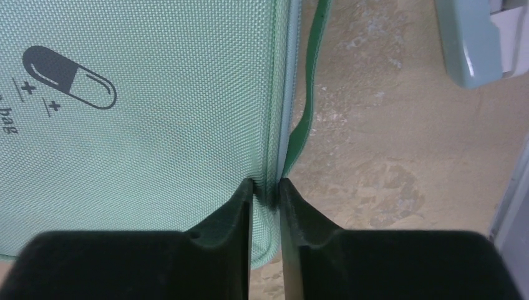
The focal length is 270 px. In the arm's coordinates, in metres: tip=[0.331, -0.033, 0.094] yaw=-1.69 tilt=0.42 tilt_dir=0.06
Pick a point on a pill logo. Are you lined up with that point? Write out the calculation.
Pill logo: at (52, 69)
Spot straight below the gripper: (266, 182)
Error right in the image: about -0.098 m
Error up in the image: about 0.061 m
Image right, in the arm's axes = (cos(yaw), sin(yaw)) = (cos(-1.69), sin(-1.69)) = (-0.119, -0.993)
Image up, in the arm's axes = (-sin(yaw), cos(yaw)) = (0.993, -0.119)
Move = error right * image right + error up * image up = -0.098 * (-0.119, -0.993) + 0.061 * (0.993, -0.119) = (0.072, 0.090) m
Target = tip + move = (0.331, -0.033) + (0.072, 0.090) = (0.403, 0.057) m
Distance to move = sqrt(0.072^2 + 0.090^2) = 0.115 m
Lined up (within 0.02 m)? 0.115 >= 0.02, so no
